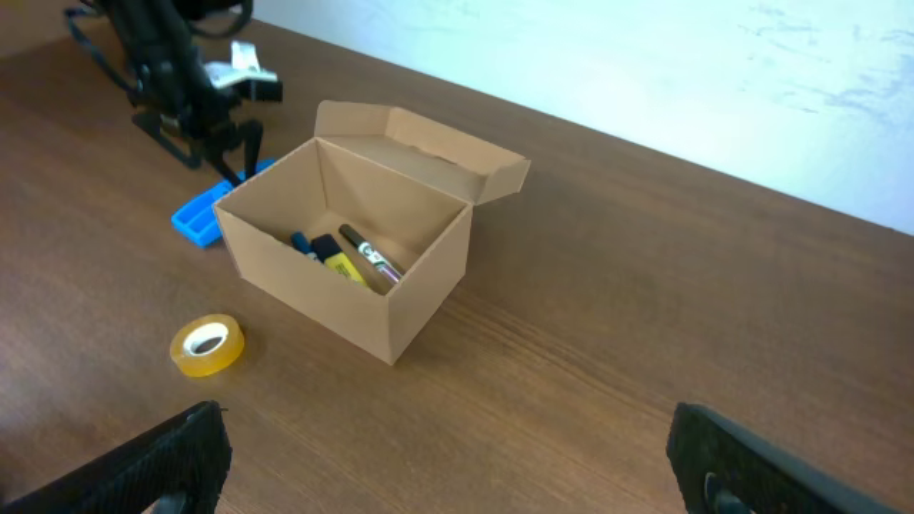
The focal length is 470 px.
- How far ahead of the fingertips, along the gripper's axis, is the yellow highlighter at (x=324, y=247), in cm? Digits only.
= 38.2
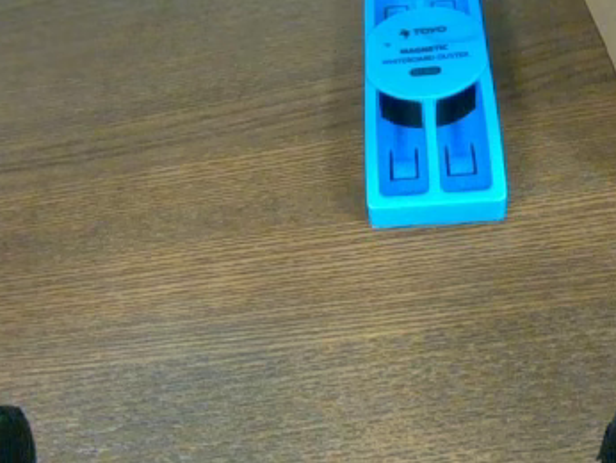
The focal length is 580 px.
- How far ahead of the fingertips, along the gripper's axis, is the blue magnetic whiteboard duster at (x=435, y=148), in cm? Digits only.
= 14.3
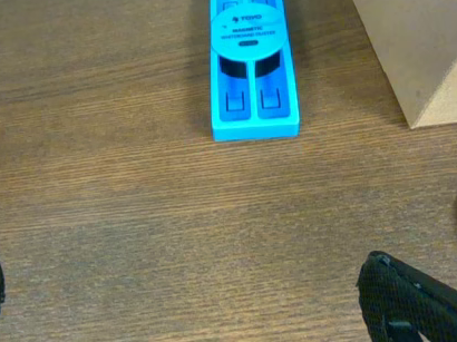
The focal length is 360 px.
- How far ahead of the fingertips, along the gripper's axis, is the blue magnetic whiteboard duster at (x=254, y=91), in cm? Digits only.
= 14.3
